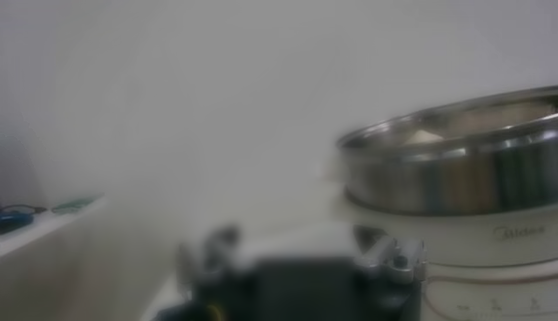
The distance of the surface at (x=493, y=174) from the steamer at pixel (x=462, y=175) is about 22 mm.
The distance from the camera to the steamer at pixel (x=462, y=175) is 251 mm.
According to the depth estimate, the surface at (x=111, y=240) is 747 mm from the camera.
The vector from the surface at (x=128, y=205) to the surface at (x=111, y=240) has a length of 112 mm.
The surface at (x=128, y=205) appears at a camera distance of 729 mm.
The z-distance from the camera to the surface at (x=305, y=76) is 661 mm.
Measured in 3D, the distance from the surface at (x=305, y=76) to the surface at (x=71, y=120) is 580 mm.
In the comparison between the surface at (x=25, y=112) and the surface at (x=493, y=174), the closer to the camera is the surface at (x=493, y=174).
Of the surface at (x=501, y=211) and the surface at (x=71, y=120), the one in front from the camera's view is the surface at (x=501, y=211).
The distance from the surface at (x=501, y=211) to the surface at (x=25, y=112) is 950 mm.
